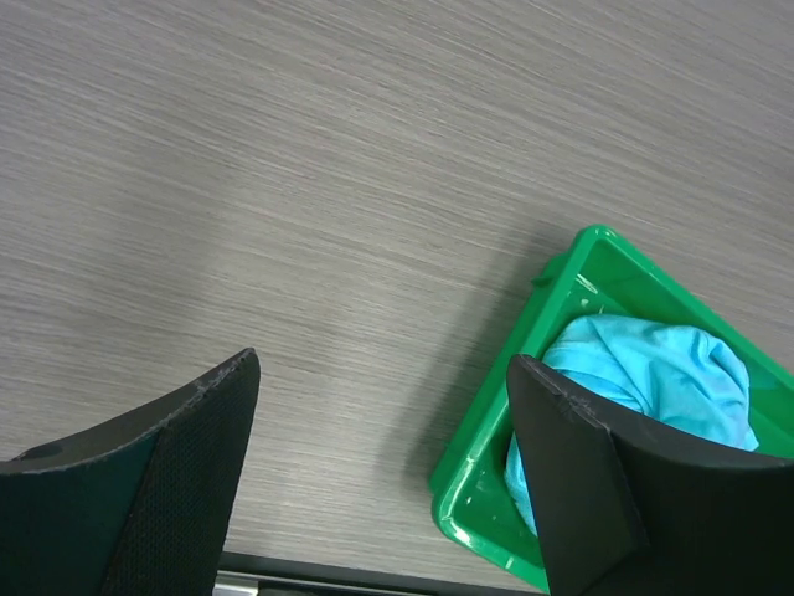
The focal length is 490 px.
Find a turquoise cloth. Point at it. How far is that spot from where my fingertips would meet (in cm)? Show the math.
Where the fingertips would meet: pixel (387, 360), depth ≈ 14.9 cm
Turquoise cloth: pixel (676, 375), depth ≈ 36.8 cm
Forward = object depth - fingertip depth = 36.8 - 14.9 = 21.9 cm
Right of the fingertips ≈ 21.5 cm
Down from the fingertips ≈ 3.9 cm
Distance = sqrt(forward^2 + right^2 + down^2) = sqrt(21.9^2 + 21.5^2 + 3.9^2) = 30.9 cm
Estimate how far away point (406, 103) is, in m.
0.386
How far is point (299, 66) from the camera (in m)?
0.364
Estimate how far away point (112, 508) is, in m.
0.068
